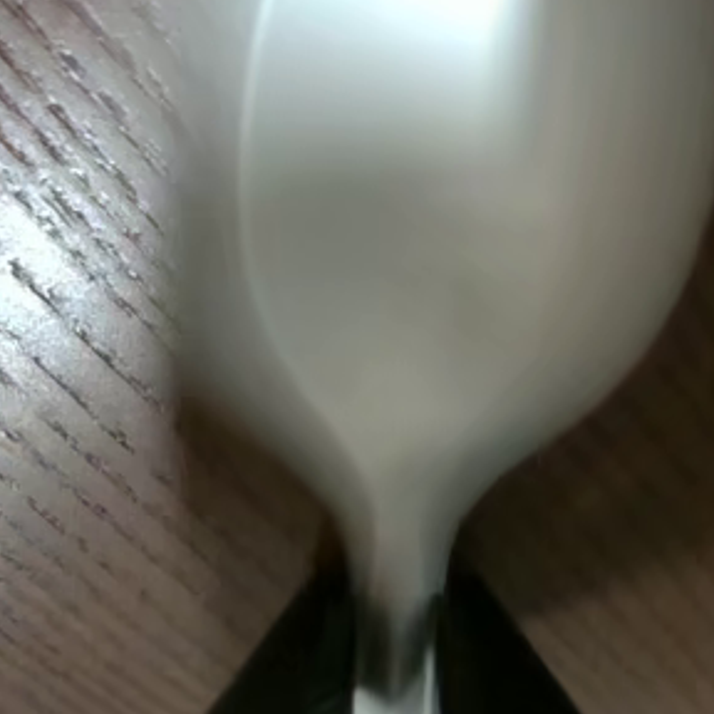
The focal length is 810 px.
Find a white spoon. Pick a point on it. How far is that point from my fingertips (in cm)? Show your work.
Where the fingertips would meet: at (378, 613), depth ≈ 9.5 cm
White spoon: at (447, 231), depth ≈ 7.7 cm
Forward = object depth − fingertip depth = 7.7 − 9.5 = -1.8 cm
Right of the fingertips ≈ 0.7 cm
Down from the fingertips ≈ -4.3 cm
Straight-line distance = √(forward² + right² + down²) = √((-1.8)² + 0.7² + (-4.3)²) = 4.7 cm
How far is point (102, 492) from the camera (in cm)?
8.6
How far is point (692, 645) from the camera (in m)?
0.102
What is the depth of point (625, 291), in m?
0.081
